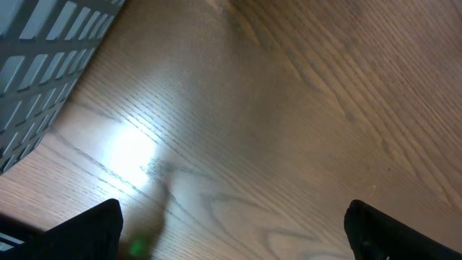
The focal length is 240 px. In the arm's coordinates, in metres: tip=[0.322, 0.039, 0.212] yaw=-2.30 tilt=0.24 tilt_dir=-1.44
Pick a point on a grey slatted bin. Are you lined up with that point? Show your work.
Grey slatted bin: at (53, 29)
Where the gripper would land: (205, 109)
Gap right in the image ≈ -0.103 m
Gap up in the image ≈ 0.079 m
Image right, in the arm's axes = (cos(yaw), sin(yaw)) = (cos(-2.30), sin(-2.30)) = (-0.666, -0.746)
Image up, in the arm's axes = (-sin(yaw), cos(yaw)) = (0.746, -0.666)
Move = gap right · image right + gap up · image up = -0.103 · (-0.666, -0.746) + 0.079 · (0.746, -0.666) = (0.128, 0.024) m
New position = tip + move = (0.322, 0.039) + (0.128, 0.024) = (0.450, 0.063) m
Distance to move = √(0.128² + 0.024²) = 0.130 m
Lined up (within 0.02 m)? 0.130 ≥ 0.02, so no
